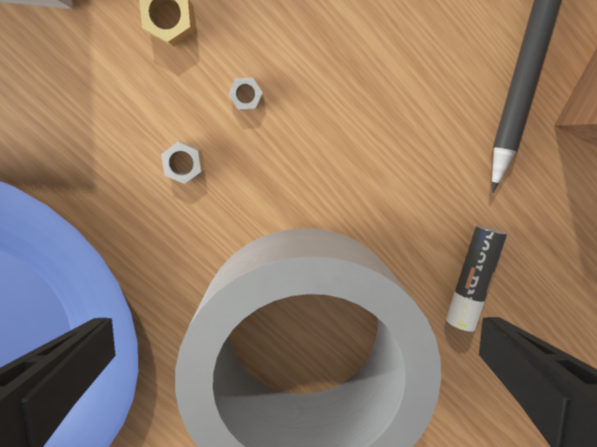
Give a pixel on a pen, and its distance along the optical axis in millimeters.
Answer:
(525, 78), 173 millimeters

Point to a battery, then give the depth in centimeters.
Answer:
(475, 277), 18.8 centimeters

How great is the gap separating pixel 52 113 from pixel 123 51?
0.042 meters

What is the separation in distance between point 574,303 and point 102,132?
24.7cm

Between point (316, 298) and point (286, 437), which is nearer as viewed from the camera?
point (286, 437)

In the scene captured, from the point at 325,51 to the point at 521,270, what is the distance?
145mm

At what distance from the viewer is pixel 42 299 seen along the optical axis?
0.193 m

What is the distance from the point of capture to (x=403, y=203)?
7.61 inches

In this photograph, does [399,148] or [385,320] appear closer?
[385,320]

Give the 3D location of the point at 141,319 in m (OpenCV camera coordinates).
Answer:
(-0.078, 0.048, 0.201)

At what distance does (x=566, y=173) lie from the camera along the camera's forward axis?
0.633 ft

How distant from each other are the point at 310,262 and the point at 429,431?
0.466 feet

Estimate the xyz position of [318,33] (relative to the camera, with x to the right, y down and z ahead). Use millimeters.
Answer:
(9, -84, 176)

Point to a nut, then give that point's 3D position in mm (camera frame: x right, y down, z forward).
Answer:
[170,164], at (-57, -27, 180)

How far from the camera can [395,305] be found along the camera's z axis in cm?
15.3

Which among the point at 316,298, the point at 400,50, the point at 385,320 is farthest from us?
the point at 316,298

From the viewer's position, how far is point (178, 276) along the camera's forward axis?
0.197 m

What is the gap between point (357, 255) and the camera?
162mm

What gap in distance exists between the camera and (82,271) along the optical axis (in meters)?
0.180

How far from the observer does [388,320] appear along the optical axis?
15.4 cm
